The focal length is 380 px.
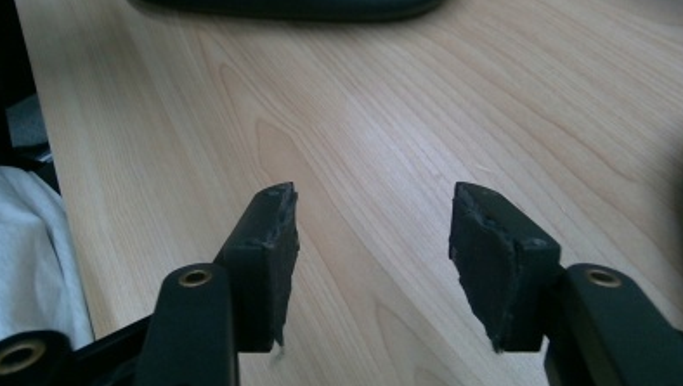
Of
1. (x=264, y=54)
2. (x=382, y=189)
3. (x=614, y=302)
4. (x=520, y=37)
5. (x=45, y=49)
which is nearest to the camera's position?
(x=614, y=302)

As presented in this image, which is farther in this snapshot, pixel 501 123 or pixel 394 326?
pixel 501 123

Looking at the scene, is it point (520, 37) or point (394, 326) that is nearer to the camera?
point (394, 326)

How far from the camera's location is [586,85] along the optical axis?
7.67 inches

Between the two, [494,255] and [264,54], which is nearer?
[494,255]

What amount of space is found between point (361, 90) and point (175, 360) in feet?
0.630

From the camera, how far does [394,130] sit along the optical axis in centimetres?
20.6

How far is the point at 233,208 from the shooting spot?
0.670 ft

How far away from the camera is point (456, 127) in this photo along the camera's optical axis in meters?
0.199

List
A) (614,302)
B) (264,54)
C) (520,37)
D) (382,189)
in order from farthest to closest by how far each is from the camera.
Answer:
(264,54)
(520,37)
(382,189)
(614,302)

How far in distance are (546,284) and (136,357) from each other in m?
0.077

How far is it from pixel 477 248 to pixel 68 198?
0.803 ft

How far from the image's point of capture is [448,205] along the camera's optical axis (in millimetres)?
182

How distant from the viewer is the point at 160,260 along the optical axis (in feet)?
0.654

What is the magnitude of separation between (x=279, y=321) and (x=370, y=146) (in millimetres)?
138

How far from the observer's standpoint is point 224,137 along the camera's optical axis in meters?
0.226

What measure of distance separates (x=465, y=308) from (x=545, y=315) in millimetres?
90

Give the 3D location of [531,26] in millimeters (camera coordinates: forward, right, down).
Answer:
(218, 111, -97)

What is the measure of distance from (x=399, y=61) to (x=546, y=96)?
3.29 inches

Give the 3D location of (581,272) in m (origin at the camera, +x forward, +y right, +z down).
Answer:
(0.070, 0.045, 0.015)

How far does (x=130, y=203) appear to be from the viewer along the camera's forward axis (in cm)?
21.9

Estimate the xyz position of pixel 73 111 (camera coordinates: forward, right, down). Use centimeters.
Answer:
(26.2, -18.7, -5.7)

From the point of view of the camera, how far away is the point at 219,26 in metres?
0.270
